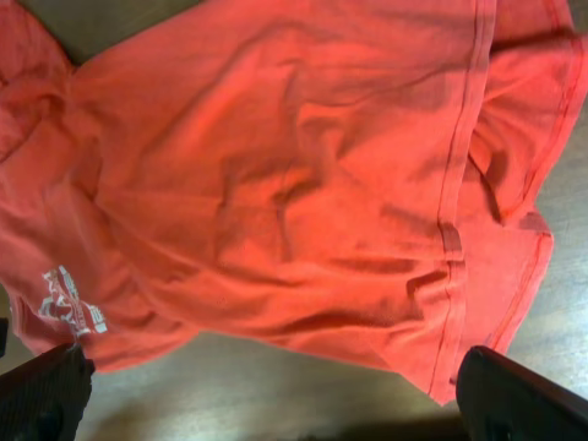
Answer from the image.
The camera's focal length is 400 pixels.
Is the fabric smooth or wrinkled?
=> Wrinkled and loosely spread out
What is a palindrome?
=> A palindrome is a word or phrase that reads the same forwards and backwards.
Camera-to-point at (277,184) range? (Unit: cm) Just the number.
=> 39.3
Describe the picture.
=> A rumpled red garment with a small white print lies on a brownish-grey surface, with dark gripper fingers at the bottom corners.
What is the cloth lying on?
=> A brownish-grey, wood-like surface
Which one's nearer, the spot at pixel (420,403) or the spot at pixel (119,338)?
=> spot at pixel (420,403)
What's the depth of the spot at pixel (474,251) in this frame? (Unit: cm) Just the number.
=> 35.7
